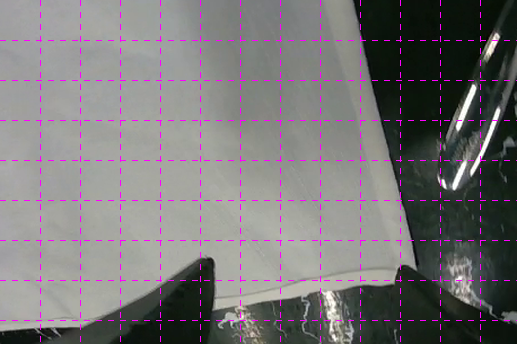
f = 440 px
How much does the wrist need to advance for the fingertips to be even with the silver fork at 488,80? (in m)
0.055 m
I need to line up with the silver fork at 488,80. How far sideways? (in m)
right by 0.067 m
